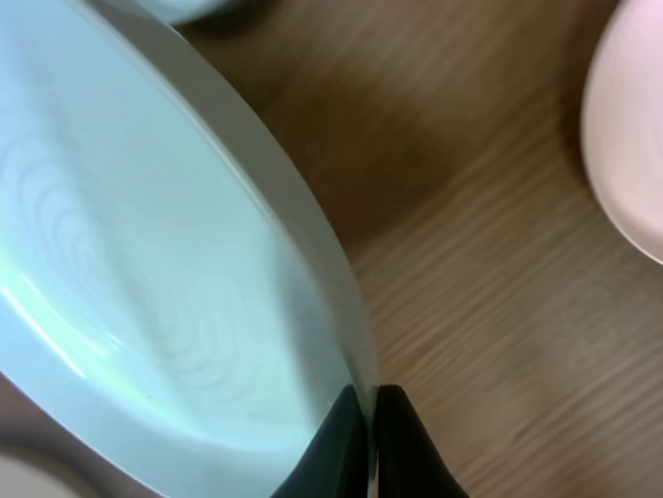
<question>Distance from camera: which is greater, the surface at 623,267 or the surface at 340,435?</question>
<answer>The surface at 623,267 lies farther out.</answer>
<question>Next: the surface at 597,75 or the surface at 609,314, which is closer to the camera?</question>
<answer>Looks like the surface at 597,75.</answer>
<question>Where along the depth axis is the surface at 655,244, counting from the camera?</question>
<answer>23.9 centimeters or so.</answer>
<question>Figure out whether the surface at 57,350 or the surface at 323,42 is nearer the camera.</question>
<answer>The surface at 57,350 is closer.</answer>
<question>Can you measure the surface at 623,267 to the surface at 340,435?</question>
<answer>Approximately 24.9 centimeters.</answer>
